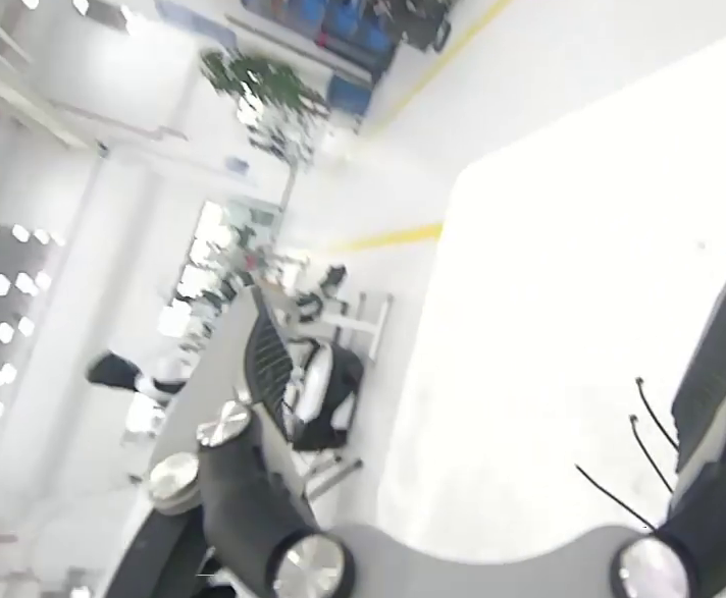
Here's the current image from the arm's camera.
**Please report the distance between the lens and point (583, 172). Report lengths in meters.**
Somewhere near 0.442 m.

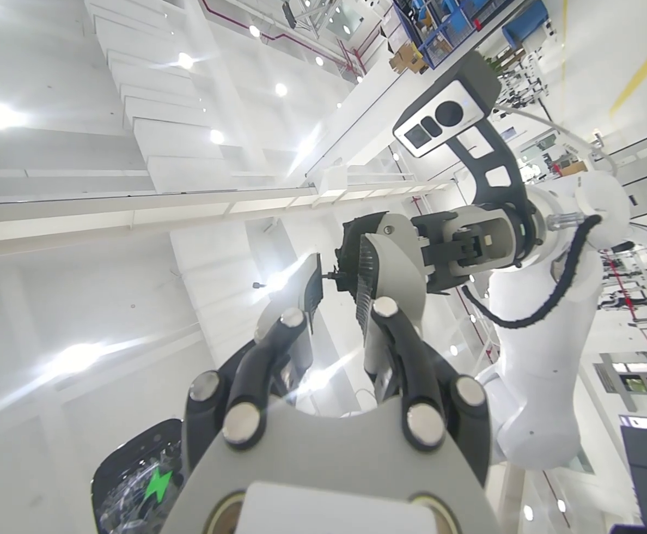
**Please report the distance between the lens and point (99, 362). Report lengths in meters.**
Somewhere near 3.923 m.

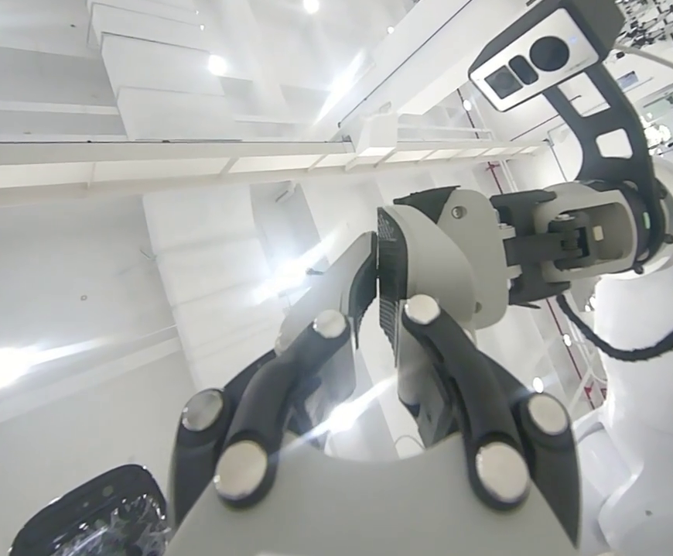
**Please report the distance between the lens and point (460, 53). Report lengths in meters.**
Somewhere near 4.371 m.

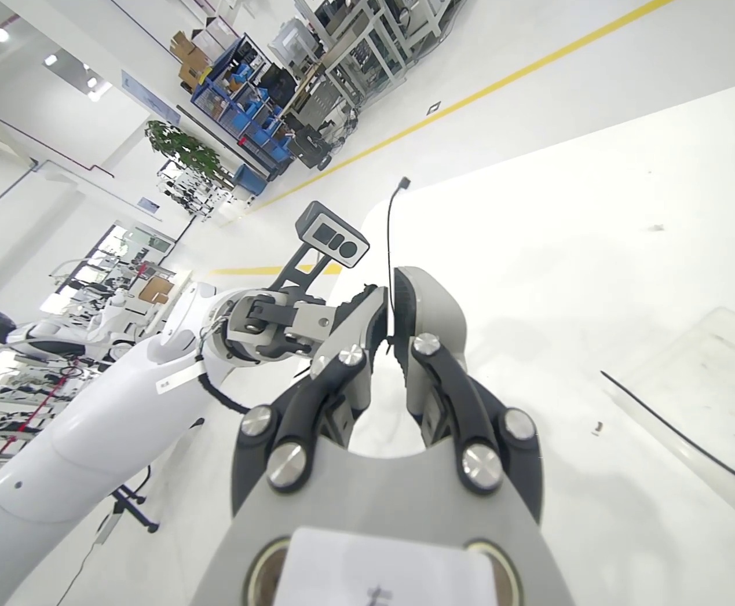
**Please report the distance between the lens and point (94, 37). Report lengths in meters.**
Somewhere near 3.238 m.

